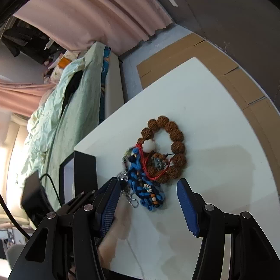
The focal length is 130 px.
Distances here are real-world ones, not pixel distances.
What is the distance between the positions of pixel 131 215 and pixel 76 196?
103mm

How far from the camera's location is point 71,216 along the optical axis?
0.07 m

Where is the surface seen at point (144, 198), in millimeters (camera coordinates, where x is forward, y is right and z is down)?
(173, 6, 82)

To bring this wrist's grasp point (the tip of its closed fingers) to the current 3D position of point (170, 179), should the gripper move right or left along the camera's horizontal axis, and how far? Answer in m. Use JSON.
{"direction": "right", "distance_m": 0.035}

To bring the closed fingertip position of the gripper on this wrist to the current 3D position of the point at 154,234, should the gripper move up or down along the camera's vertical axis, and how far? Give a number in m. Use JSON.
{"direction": "down", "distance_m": 0.093}

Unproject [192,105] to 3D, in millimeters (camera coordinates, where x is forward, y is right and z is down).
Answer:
(187, 79, -54)

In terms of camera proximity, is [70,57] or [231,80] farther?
[70,57]

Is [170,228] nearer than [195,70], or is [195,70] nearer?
[170,228]

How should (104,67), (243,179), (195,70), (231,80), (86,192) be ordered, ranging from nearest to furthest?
(243,179)
(195,70)
(86,192)
(231,80)
(104,67)

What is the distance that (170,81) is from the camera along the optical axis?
0.759ft

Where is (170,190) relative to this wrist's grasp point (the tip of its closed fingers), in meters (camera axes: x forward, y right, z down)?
(0.043, 0.033, 0.024)

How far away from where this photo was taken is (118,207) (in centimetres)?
21.9

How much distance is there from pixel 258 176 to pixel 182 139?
4.49 inches

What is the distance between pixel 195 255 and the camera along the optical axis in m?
0.11

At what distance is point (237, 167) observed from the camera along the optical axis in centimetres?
12.0

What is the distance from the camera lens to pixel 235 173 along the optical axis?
11.9 centimetres

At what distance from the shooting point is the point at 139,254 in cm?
15.8

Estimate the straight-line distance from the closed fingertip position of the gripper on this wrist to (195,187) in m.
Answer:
0.07

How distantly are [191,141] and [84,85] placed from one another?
27.32 inches

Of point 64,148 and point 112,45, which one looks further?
point 112,45

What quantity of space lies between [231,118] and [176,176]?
10.4 centimetres

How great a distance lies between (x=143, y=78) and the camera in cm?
104.4

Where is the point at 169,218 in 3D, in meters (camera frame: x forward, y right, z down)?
(0.155, 0.039, 0.107)

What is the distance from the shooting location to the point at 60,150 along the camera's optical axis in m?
0.53

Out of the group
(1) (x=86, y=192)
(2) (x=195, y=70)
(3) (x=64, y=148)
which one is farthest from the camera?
(3) (x=64, y=148)

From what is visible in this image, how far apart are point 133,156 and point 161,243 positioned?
0.14 meters

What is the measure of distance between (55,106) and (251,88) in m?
1.11
